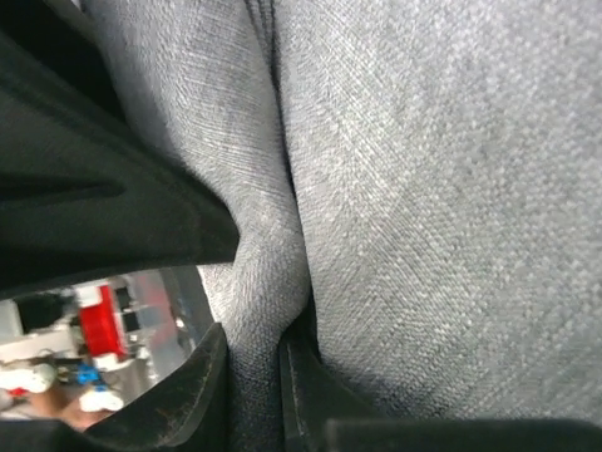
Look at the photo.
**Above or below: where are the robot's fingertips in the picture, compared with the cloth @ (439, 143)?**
below

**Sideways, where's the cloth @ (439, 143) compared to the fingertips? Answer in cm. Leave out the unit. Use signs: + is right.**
+3

